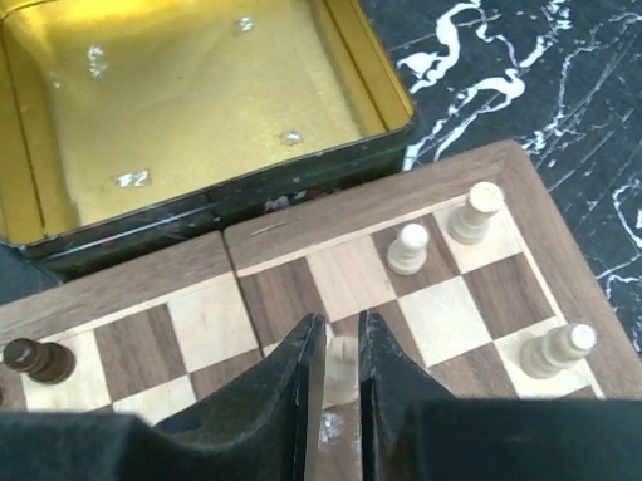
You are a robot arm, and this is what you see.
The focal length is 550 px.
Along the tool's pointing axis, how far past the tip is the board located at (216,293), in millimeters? It's 50 mm.
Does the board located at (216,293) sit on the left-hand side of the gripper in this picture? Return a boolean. true
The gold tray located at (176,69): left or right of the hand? Left!
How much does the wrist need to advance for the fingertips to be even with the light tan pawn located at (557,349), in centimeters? 1.5 cm ahead.
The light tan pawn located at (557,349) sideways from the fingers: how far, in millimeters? It comes to 75 mm to the right.
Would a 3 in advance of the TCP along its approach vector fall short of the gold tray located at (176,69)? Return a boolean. true
